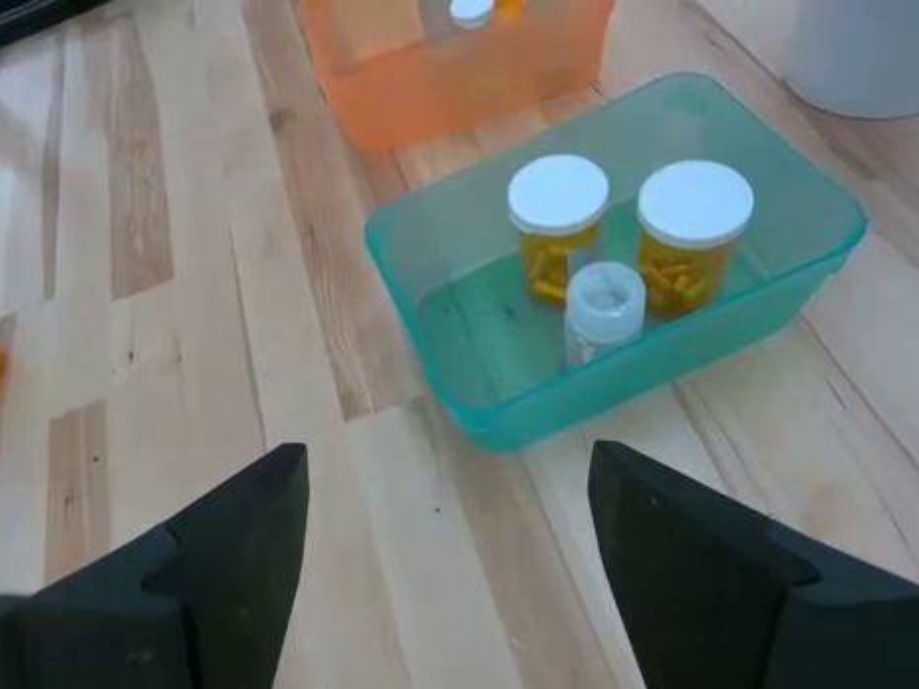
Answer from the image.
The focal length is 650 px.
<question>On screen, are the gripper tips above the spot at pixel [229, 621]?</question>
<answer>Yes.</answer>
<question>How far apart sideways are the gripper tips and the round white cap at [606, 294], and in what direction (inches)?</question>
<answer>Roughly 3.3 inches right.</answer>
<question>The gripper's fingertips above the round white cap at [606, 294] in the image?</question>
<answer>No.</answer>
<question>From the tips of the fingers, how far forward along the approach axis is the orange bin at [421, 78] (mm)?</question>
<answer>It's 330 millimetres.</answer>
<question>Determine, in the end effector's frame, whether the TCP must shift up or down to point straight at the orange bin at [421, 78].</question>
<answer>Move up.</answer>
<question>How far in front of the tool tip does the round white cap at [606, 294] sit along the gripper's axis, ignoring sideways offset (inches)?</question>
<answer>Something like 6.8 inches.</answer>
